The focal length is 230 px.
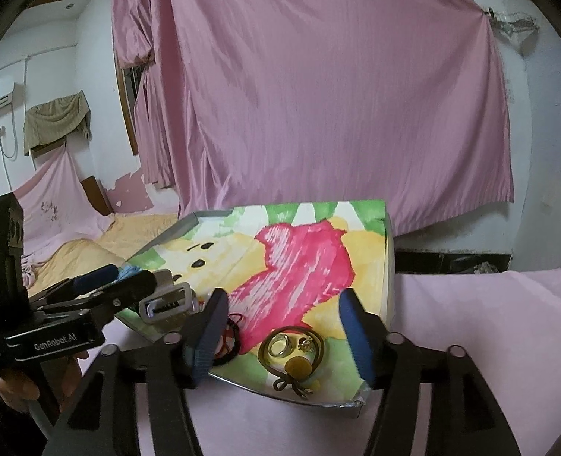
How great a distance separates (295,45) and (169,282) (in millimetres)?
950

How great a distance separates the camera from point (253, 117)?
2.889 feet

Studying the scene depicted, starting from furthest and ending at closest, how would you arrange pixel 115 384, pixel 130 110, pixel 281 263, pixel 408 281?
pixel 130 110 > pixel 281 263 > pixel 408 281 > pixel 115 384

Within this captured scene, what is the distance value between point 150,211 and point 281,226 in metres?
1.788

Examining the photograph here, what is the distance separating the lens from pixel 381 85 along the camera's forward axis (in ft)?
2.235

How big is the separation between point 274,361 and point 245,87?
0.984 m

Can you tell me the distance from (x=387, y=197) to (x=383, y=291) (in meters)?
0.763

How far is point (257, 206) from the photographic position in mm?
365

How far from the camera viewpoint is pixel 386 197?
853 mm

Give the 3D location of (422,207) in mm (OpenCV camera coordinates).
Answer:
(558, -83, 779)

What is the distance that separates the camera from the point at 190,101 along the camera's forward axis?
90.6 cm

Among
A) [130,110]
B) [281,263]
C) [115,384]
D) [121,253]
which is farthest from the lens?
[130,110]

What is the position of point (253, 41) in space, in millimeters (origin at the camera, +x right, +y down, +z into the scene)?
(-117, -802, 738)

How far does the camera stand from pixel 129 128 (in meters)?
1.407

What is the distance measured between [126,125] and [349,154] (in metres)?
1.704

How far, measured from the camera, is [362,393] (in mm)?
95

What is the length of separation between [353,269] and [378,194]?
725mm

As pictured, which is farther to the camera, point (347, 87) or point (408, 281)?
point (347, 87)

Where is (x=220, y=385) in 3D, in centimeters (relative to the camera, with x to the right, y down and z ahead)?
(-4.7, 12.4, 14.6)

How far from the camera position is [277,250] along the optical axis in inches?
11.91

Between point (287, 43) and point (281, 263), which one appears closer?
point (281, 263)

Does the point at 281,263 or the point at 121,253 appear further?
the point at 121,253

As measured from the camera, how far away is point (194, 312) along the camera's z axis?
20.2 cm
